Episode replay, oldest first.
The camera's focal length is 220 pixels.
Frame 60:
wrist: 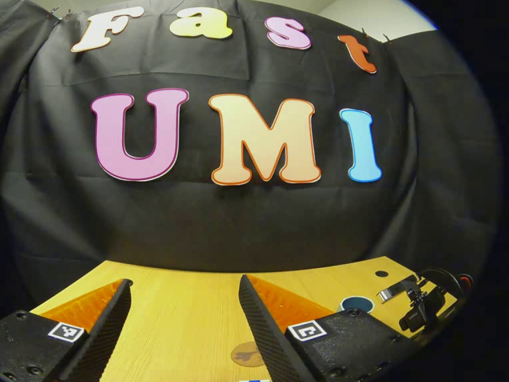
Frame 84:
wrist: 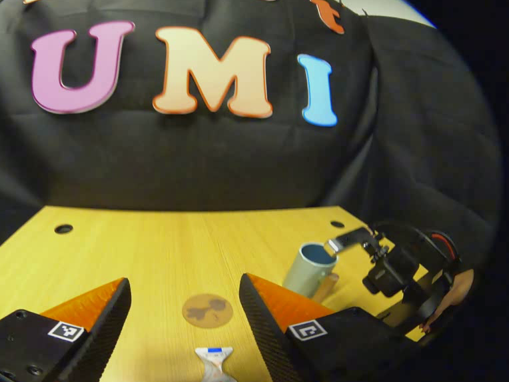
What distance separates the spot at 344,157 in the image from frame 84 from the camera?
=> ~79.7 cm.
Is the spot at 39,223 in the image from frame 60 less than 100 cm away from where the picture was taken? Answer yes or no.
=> Yes.
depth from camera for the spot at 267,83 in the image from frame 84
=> ~57.4 cm.
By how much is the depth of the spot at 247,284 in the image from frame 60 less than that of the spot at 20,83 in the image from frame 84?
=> 9.5 cm.
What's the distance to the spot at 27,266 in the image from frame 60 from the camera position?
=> ~38.1 cm.
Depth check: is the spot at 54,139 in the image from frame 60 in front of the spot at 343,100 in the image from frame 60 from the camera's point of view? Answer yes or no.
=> Yes.
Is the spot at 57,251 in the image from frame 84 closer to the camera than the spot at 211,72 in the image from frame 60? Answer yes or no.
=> Yes.
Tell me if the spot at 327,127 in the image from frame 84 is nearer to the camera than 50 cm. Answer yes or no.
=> No.
